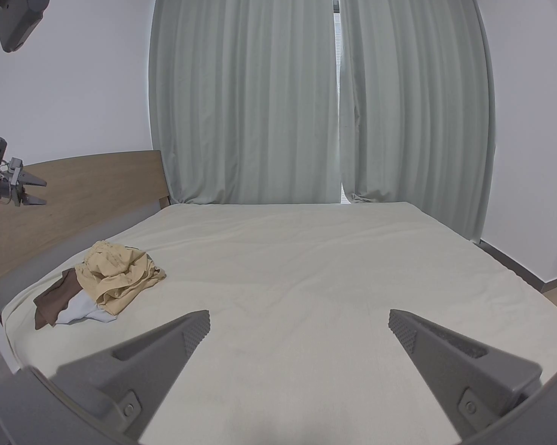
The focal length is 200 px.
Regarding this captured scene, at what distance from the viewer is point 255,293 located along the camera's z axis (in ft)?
1.762

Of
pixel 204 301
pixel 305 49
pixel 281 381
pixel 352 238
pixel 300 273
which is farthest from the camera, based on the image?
pixel 305 49

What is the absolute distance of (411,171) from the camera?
4.102 feet

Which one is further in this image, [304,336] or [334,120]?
[334,120]

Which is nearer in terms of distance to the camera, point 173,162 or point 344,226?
point 344,226

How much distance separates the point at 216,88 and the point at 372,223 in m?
1.451

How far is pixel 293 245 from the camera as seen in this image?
809 millimetres

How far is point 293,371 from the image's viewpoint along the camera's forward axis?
1.017 ft

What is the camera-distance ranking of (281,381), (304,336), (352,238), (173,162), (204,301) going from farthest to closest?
(173,162)
(352,238)
(204,301)
(304,336)
(281,381)

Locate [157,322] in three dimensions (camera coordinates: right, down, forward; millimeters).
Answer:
(-318, 259, 438)

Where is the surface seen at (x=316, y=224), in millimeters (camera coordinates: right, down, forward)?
(201, 12, 1021)

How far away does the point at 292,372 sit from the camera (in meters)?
0.311

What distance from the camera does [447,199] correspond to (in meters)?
1.217

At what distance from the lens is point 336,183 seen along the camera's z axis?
1.392 m

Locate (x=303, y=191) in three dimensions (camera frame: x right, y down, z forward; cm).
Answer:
(18.4, -23.8, 146.3)

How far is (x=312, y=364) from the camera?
0.319 m

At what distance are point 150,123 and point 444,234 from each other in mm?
2212

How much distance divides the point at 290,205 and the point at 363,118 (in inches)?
32.09

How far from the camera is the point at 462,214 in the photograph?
1.211 meters

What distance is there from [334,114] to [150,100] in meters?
1.490

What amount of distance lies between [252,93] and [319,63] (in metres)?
0.524

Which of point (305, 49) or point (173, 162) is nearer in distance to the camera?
point (305, 49)

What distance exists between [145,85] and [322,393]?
210.4cm
